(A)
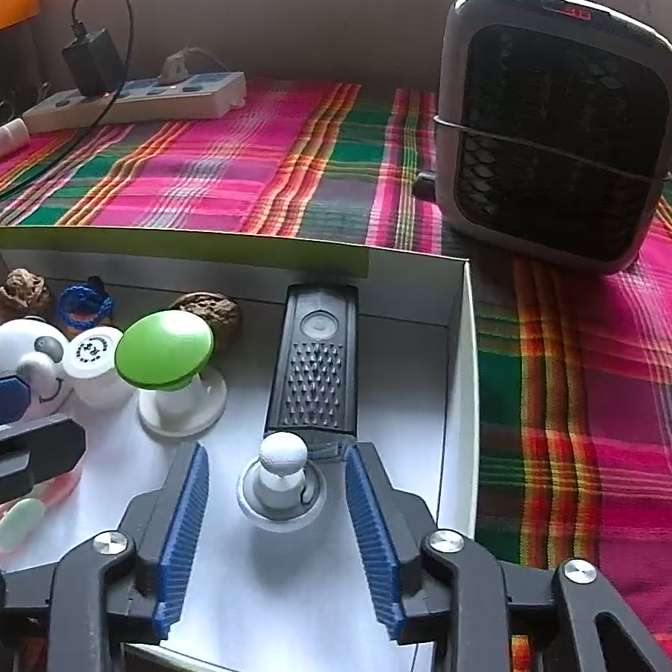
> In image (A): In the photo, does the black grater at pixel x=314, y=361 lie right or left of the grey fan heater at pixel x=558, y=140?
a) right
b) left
b
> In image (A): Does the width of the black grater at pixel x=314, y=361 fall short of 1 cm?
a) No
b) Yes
a
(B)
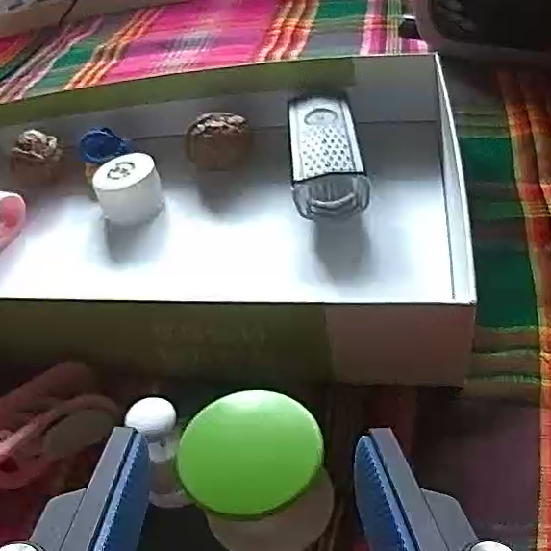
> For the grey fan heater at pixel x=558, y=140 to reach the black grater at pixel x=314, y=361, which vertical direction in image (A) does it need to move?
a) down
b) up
a
